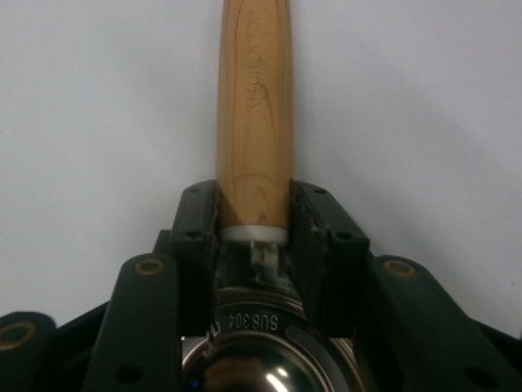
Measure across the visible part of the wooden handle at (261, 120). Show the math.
Actual size: about 1.9 cm
Endpoints: (220, 119), (291, 121)
Size in the image = sqrt((291 - 220)^2 + (121 - 119)^2) = 71 px
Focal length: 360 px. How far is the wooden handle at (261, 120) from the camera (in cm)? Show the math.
Depth = focal length * actual size / size in the image = 360 * 1.9 / 71 = 9.6 cm
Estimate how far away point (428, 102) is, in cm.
12.2
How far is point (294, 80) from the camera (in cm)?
12.4
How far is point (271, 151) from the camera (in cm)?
9.3
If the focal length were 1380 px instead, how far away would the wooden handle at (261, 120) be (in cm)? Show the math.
Depth = focal length * actual size / size in the image = 1380 * 1.9 / 71 = 36.9 cm
